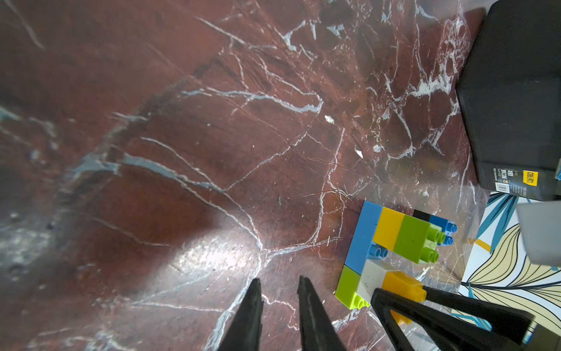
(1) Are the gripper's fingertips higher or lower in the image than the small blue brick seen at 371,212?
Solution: lower
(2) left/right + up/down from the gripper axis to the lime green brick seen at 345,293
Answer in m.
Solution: right: 0.065 m; down: 0.094 m
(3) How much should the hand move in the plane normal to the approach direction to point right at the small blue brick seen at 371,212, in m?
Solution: right: 0.089 m; down: 0.028 m
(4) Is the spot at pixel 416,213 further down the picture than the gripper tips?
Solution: no
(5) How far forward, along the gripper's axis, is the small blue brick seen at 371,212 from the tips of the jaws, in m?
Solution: 0.091 m
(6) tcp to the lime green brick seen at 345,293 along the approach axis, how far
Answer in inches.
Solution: 2.3 in
